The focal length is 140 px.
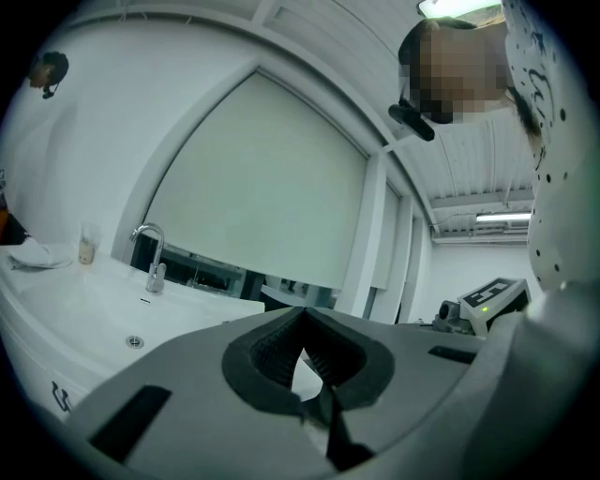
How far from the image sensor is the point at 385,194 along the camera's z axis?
5.747 ft

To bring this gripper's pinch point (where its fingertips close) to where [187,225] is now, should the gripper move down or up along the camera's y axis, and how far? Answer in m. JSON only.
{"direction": "up", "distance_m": 0.128}

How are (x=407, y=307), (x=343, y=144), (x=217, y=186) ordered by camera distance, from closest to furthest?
(x=217, y=186), (x=343, y=144), (x=407, y=307)

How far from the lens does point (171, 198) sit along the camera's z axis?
1.958 feet

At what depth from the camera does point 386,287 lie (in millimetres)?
1750

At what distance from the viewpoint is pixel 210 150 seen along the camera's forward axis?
68.9cm

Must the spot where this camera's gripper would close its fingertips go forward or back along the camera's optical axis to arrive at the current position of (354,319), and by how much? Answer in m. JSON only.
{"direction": "back", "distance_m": 0.020}

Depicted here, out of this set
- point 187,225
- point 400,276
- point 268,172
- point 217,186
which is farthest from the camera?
point 400,276

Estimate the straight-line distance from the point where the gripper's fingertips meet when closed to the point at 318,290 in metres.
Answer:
1.431

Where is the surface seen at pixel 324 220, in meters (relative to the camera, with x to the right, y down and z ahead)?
(0.201, -0.148, 1.113)

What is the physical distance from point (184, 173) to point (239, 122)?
1.683 feet

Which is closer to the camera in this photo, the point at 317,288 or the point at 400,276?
the point at 317,288

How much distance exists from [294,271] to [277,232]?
0.299 meters

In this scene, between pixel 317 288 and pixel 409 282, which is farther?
pixel 409 282

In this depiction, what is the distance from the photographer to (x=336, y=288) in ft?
3.889

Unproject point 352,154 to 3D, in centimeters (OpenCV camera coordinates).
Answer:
(57.0, -91.3, 133.1)

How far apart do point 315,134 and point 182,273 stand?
169.4cm

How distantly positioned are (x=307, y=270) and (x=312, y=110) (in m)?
1.467

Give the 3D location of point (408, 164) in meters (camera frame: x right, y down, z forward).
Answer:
(1.455, -1.004, 1.492)

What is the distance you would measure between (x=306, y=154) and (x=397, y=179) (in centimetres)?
152.3

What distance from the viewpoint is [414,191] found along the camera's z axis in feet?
6.348

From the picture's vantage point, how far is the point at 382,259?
166.9 centimetres

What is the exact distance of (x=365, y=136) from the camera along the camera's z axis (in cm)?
126.5

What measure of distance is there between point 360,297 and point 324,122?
167.0cm

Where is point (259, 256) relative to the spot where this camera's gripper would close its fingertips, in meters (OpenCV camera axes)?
(-0.258, 0.053, 0.745)

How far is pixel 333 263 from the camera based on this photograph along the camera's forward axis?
3.816 ft

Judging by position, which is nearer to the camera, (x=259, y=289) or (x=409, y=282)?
(x=259, y=289)
